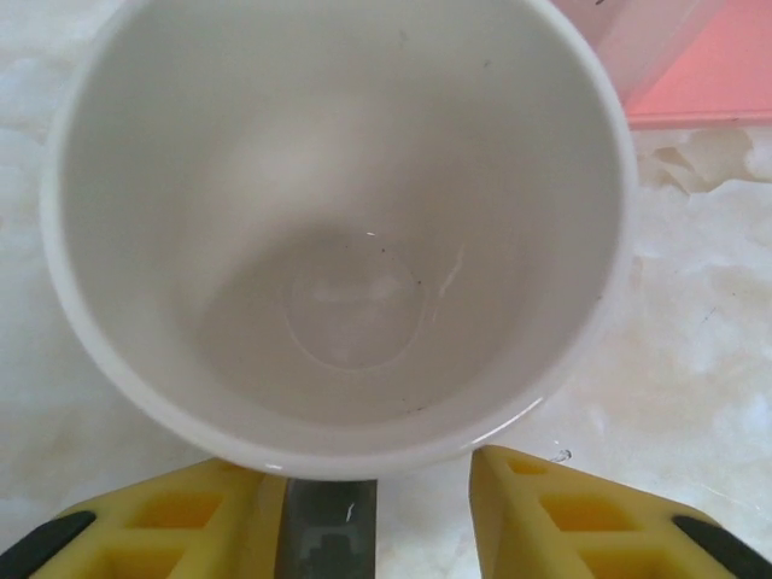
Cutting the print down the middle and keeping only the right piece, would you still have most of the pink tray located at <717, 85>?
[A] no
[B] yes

B

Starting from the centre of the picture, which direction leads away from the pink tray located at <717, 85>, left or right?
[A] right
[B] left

B

